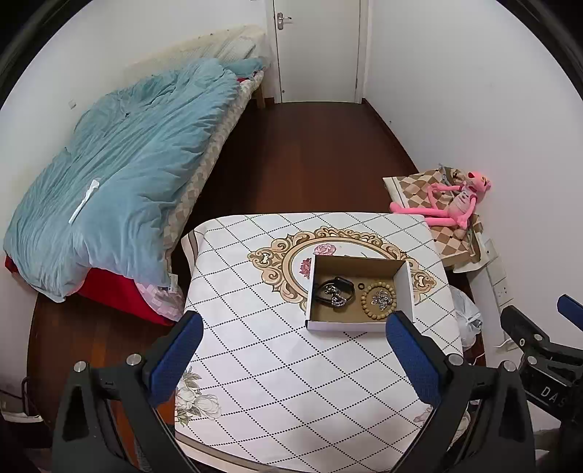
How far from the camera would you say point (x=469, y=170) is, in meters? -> 0.711 meters
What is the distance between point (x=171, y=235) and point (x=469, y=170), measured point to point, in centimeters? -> 116.4 centimeters
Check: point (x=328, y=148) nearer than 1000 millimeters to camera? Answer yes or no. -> No
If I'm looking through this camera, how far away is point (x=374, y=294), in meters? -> 0.419 meters
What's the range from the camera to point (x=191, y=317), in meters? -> 0.098 meters
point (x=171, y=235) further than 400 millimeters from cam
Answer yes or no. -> Yes
